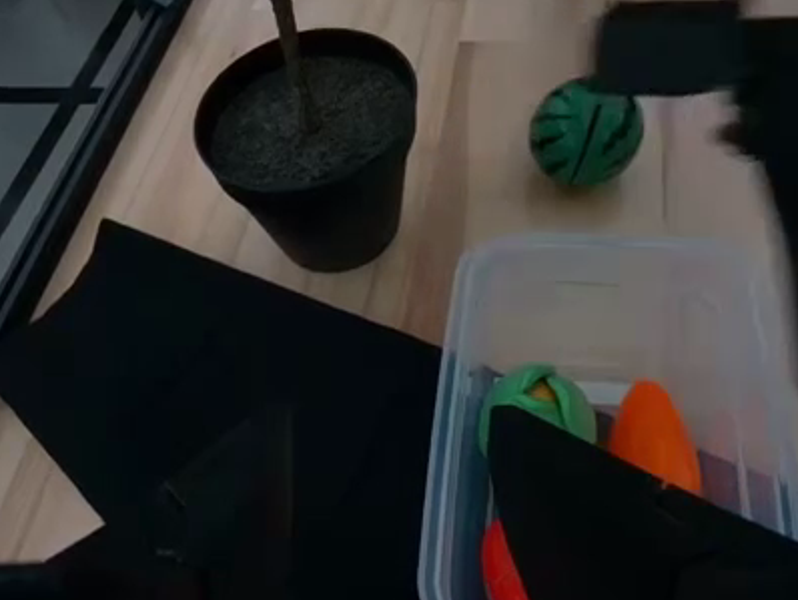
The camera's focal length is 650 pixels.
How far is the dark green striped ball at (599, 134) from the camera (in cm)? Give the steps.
Actual span ≈ 6.2 cm
Edge pixels: (530, 134), (642, 134)
Apparent span = 642 − 530 = 112 px
Distance = focal length × actual span ÷ apparent span = 650 × 6.2 ÷ 112 = 36.0 cm
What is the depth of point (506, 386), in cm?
26.6
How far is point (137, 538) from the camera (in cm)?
6.2
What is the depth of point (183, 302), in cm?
41.3
